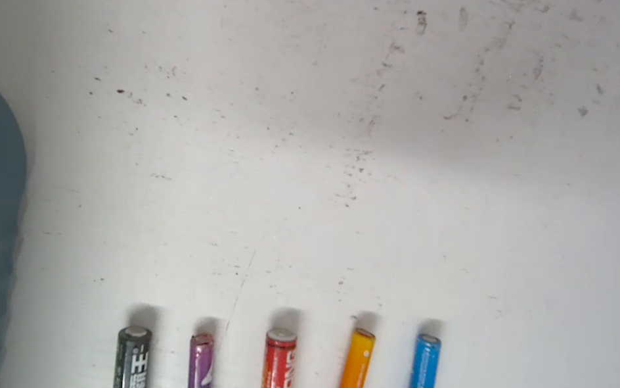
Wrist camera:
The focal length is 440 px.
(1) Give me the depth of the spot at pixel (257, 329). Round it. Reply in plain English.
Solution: It's 19 centimetres away.
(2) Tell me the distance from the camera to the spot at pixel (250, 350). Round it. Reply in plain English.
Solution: The camera is 19 centimetres from the spot at pixel (250, 350).
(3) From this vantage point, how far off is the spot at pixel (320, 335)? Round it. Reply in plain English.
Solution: It's roughly 19 centimetres from the lens.
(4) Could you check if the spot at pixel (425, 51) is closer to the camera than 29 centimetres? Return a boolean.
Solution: true
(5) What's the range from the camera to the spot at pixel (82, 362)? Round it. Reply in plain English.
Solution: Approximately 18 centimetres.
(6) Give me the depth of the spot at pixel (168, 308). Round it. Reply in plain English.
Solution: The spot at pixel (168, 308) sits about 18 centimetres away.
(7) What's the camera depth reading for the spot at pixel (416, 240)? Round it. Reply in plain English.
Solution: It's roughly 20 centimetres from the lens.
